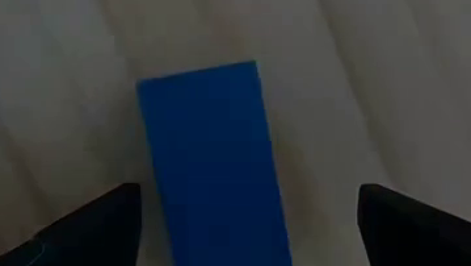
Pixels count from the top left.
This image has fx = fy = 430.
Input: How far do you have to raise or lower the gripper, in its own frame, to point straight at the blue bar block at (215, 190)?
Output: 0.005 meters up
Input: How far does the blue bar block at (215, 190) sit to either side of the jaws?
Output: 0.010 meters to the left
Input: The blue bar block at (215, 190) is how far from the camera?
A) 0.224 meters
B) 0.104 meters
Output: B) 0.104 meters
